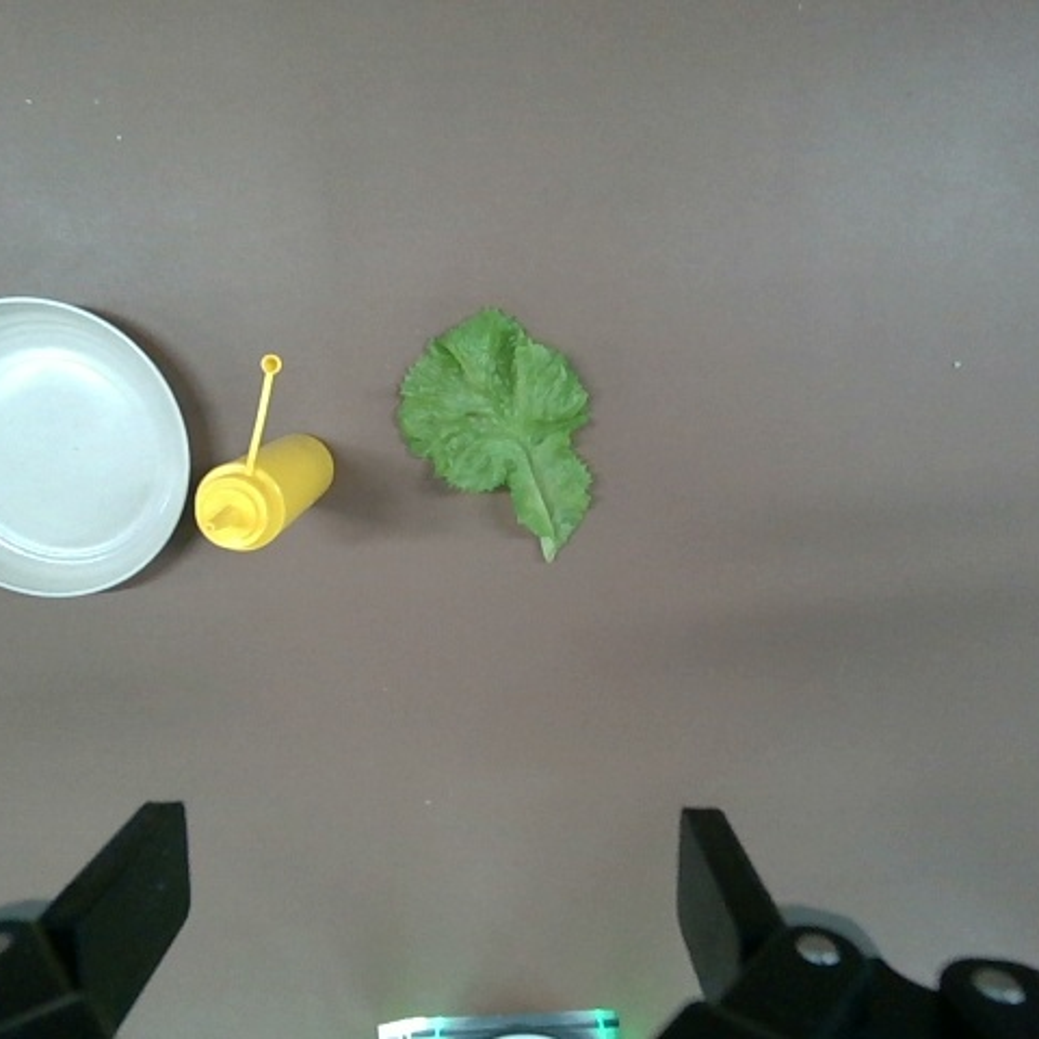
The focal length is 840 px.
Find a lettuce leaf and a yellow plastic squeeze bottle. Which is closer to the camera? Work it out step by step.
Lettuce leaf: pixel (494, 401), depth ≈ 55.4 cm
Yellow plastic squeeze bottle: pixel (254, 496), depth ≈ 42.7 cm
Comparison: 42.7 < 55.4
Closer to the camera: yellow plastic squeeze bottle
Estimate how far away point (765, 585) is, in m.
0.599
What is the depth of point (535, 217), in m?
0.542
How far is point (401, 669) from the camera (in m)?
0.613
